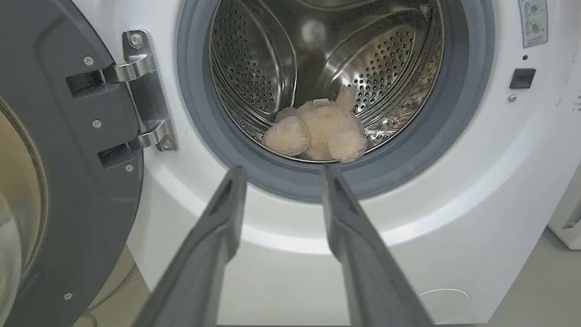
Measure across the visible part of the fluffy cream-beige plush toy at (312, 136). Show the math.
Physical span ≈ 15.5 cm
Opposite edges: (274, 151), (358, 120)
Span in pixels = √((358 − 274)² + (151 − 120)²) = 90 px
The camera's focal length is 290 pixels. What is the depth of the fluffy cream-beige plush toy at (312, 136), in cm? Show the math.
Distance = focal length × physical span ÷ span in pixels = 290 × 15.5 ÷ 90 = 49.9 cm
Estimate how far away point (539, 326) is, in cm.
53.5
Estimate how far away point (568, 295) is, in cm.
58.2
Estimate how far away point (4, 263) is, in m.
0.20
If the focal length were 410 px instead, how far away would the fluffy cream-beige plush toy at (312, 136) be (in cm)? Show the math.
Distance = focal length × physical span ÷ span in pixels = 410 × 15.5 ÷ 90 = 70.6 cm
